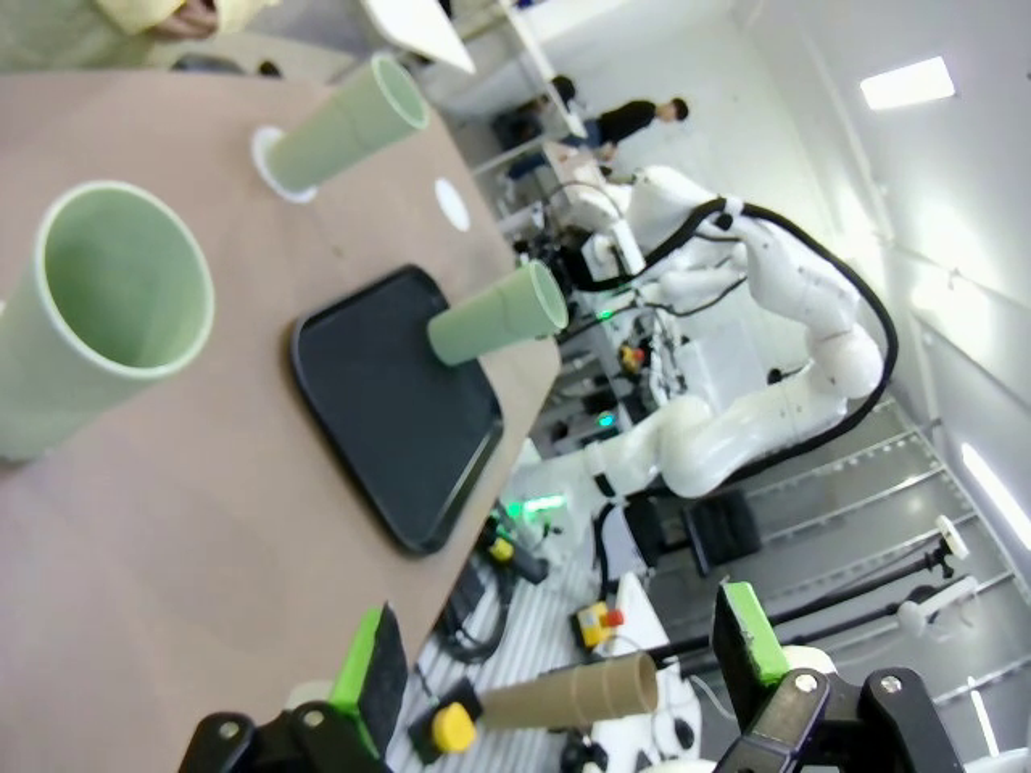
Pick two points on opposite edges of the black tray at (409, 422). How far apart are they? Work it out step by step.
Actual size ≈ 26.2 cm
Edge pixels: (348, 297), (460, 512)
Apparent size = √((460 - 348)² + (512 - 297)²) = 242 px
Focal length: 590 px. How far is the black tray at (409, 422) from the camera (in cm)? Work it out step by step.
Depth = focal length · actual size / apparent size = 590 · 26.2 / 242 = 63.9 cm
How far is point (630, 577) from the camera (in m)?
1.44
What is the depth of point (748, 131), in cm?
417.3
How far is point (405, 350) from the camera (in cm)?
67.3
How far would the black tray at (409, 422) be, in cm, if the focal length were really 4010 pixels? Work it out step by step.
Depth = focal length · actual size / apparent size = 4010 · 26.2 / 242 = 434.1 cm
